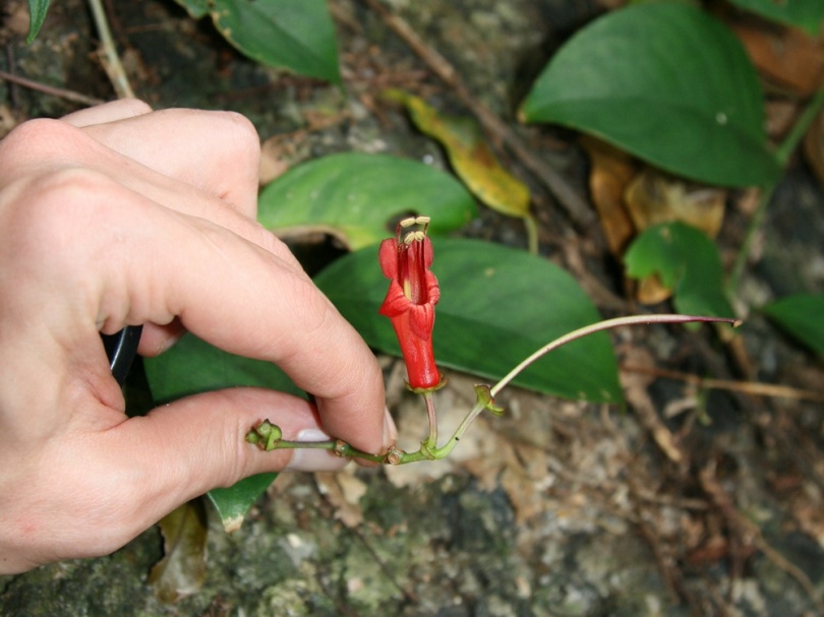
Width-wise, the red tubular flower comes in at 1.3 cm.
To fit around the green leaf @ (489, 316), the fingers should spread 3.7 cm.
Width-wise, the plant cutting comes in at 5.0 cm.
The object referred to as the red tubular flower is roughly 3.9 cm long.
